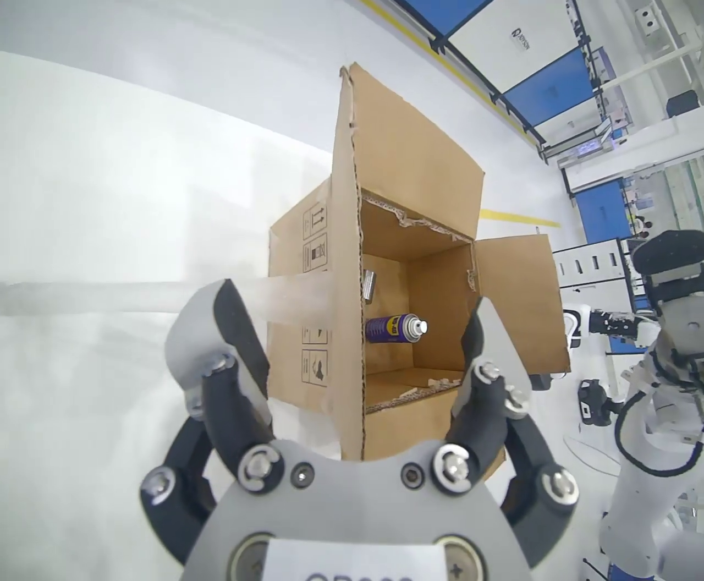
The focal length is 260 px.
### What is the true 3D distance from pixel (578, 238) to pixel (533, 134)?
It's about 2.56 m.

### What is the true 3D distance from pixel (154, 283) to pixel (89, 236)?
It's about 0.07 m.

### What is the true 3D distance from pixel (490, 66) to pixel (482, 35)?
It's about 0.47 m.

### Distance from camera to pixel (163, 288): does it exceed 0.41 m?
No.

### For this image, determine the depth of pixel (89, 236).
Roughly 0.25 m.

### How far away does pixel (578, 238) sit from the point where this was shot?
About 5.31 m from the camera.

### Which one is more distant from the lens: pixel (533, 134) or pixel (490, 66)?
Farther: pixel (533, 134)

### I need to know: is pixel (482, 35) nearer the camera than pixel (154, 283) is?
No.

